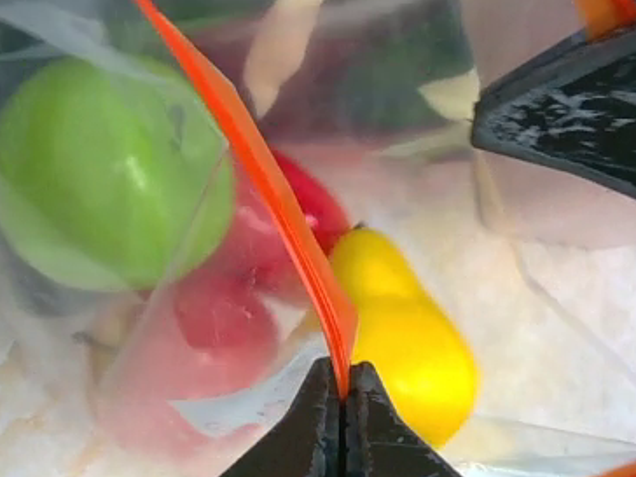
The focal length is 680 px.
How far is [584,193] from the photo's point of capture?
49.3 cm

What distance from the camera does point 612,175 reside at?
16.3 centimetres

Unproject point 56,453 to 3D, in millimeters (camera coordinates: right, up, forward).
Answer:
(-122, -101, 316)

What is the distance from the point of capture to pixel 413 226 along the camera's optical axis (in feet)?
1.645

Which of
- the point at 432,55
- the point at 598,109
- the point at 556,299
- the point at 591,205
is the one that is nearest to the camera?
the point at 598,109

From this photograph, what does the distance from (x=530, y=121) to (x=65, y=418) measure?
10.22 inches

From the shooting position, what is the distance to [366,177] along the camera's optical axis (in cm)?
48.7

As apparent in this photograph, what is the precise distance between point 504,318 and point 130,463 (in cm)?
31.4

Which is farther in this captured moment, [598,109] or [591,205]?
[591,205]

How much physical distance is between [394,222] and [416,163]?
58 mm

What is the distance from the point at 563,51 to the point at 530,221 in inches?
16.38

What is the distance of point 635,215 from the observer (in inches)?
20.95

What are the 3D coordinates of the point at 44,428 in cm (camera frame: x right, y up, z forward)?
(-12.8, -8.9, 31.6)

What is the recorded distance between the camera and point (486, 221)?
1.816 ft

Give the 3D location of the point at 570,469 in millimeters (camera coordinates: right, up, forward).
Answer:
(200, -183, 520)

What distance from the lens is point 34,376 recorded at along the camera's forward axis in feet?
1.051

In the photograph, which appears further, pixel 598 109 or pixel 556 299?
pixel 556 299

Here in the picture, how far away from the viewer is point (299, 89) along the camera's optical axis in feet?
1.230

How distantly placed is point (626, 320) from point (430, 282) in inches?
10.12

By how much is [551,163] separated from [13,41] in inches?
7.27

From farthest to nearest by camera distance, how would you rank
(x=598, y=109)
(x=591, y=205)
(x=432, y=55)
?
(x=591, y=205) → (x=432, y=55) → (x=598, y=109)

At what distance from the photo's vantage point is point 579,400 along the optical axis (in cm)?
55.6

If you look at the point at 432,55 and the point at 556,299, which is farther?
the point at 556,299
